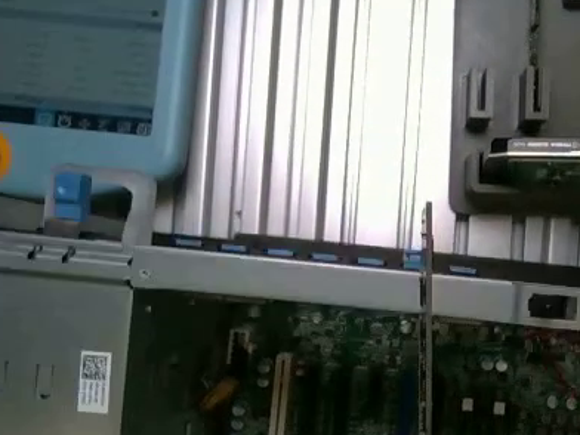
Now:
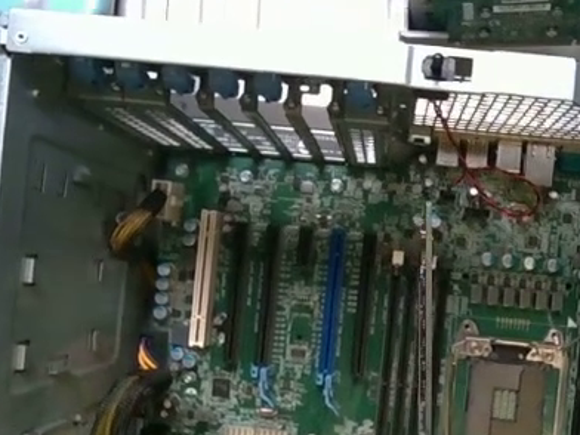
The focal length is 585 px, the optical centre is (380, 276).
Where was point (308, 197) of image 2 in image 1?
[377, 338]
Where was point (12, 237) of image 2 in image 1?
out of view
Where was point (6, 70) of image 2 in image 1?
[129, 300]
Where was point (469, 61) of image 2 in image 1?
[574, 300]
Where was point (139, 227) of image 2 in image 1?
[228, 394]
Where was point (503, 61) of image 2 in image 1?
out of view
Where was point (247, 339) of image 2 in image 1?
out of view
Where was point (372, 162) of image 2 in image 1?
hidden
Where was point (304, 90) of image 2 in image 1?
hidden
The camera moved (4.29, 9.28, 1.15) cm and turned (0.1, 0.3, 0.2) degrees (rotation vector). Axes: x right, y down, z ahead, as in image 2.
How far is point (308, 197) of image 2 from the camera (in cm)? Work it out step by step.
In image 1: (377, 338)
Lens distortion: small
With the camera's turn undone = (377, 338) rotated by (-0.1, -0.3, -0.2) degrees = (374, 339)
Disparity in y = 339 - 197 = 142 px
Pixels from centre = 339 - 276 = 63 px
Depth = (focal length * move down - pixels from centre * move ahead) / disparity = (585 * 9.28 - 63 * 1.15) / 142 = (5428.8 - 72.45) / 142 = 5356.35 / 142 = 37.7 cm
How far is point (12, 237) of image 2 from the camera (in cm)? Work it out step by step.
In image 1: out of view, so can't triangulate
Estimated depth ≈ 24.1 cm
